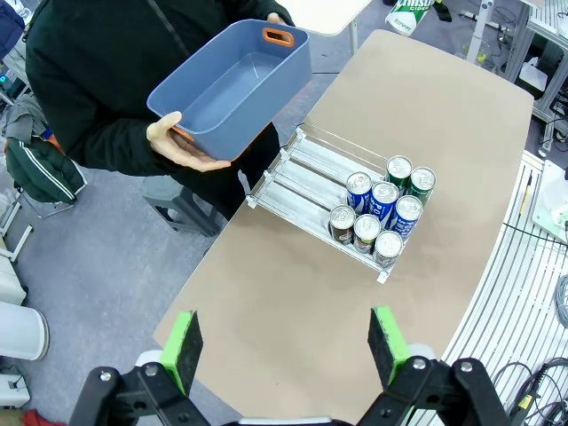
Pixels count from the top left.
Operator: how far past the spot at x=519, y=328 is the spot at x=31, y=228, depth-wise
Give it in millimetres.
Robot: Roughly 1384 mm.
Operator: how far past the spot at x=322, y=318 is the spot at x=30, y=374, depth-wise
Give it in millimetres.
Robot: Roughly 945 mm.
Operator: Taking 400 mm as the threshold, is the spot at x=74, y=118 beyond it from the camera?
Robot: Yes.
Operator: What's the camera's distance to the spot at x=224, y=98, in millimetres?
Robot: It's roughly 603 mm from the lens.
